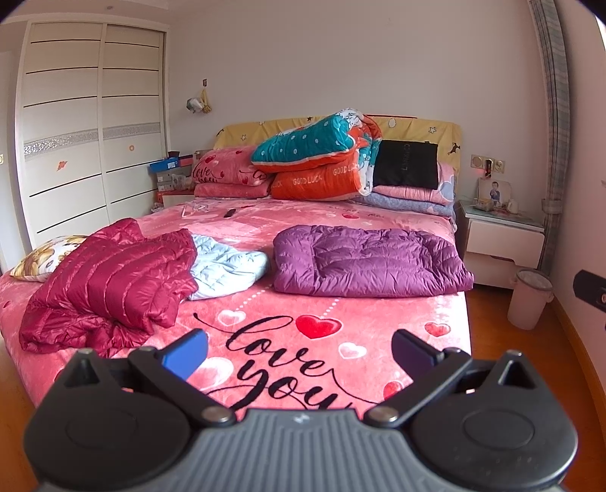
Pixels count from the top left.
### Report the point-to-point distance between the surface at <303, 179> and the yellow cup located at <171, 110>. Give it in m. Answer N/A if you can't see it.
N/A

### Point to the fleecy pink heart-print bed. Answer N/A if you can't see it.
<341, 314>

